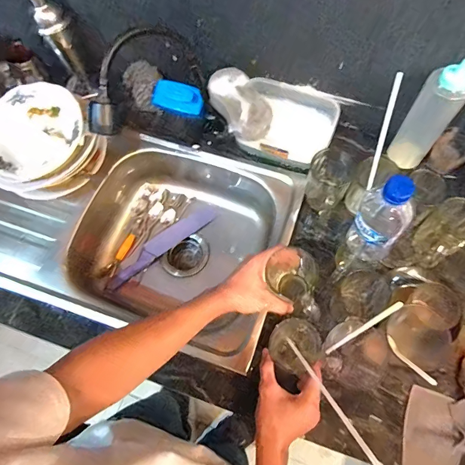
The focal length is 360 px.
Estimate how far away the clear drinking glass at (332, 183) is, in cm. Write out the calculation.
Endpoints: (338, 148), (317, 212)
Real size: about 12.8 cm
Apparent size = sqrt((338 - 317)^2 + (212 - 148)^2) = 67 px
Depth = focal length * real size / apparent size = 360 * 12.8 / 67 = 68.8 cm
